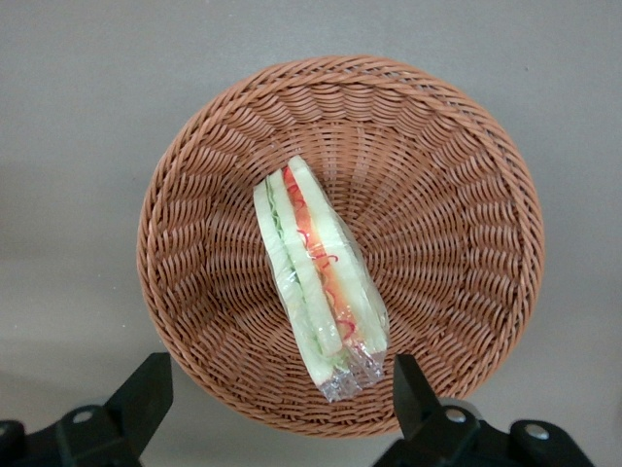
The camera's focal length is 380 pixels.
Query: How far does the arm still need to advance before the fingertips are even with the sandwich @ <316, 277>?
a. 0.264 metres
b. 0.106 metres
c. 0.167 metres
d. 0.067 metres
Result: d.
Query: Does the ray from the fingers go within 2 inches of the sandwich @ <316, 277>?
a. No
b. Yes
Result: b.
